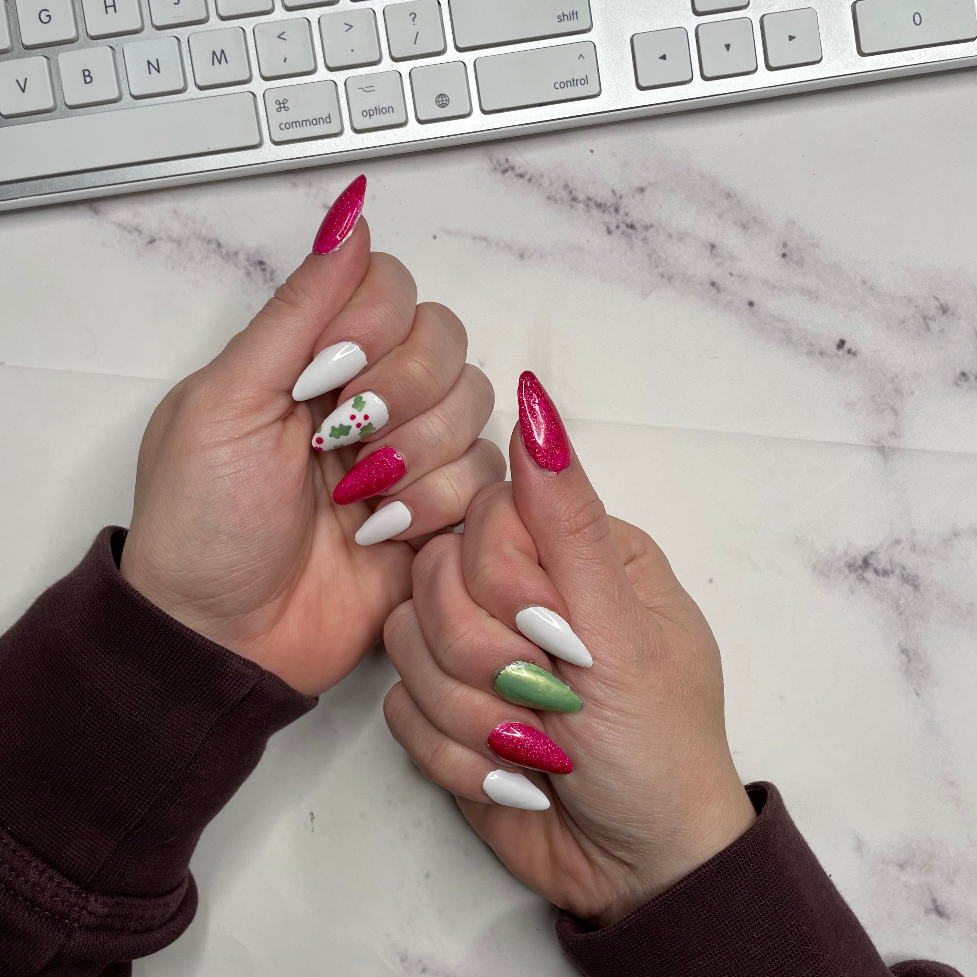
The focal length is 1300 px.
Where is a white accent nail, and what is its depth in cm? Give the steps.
Position in the image: (329, 370)
Edge pixels: (292, 396), (362, 350)
Apparent span = sqrt((362 - 292)**2 + (396 - 350)**2) = 84 px
Actual span ~ 2.2 cm
Distance from the camera = focal length * actual span / apparent span = 1300 * 2.2 / 84 = 34.0 cm
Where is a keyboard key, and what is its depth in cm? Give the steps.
Position in the image: (537, 76)
Edge pixels: (479, 85), (596, 68)
Apparent span = sqrt((596 - 479)**2 + (85 - 68)**2) = 118 px
Actual span ~ 3.5 cm
Distance from the camera = focal length * actual span / apparent span = 1300 * 3.5 / 118 = 38.6 cm
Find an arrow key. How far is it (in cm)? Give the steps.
Position in the image: (661, 57)
Edge pixels: (636, 81), (687, 34)
Apparent span = sqrt((687 - 636)**2 + (81 - 34)**2) = 69 px
Actual span ~ 2.0 cm
Distance from the camera = focal length * actual span / apparent span = 1300 * 2.0 / 69 = 37.7 cm
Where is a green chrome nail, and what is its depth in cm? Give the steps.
Position in the image: (535, 688)
Edge pixels: (495, 674), (582, 704)
Apparent span = sqrt((582 - 495)**2 + (704 - 674)**2) = 92 px
Actual span ~ 2.3 cm
Distance from the camera = focal length * actual span / apparent span = 1300 * 2.3 / 92 = 32.5 cm
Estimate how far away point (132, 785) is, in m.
0.346
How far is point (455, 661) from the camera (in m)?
0.336
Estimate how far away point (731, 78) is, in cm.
38.4
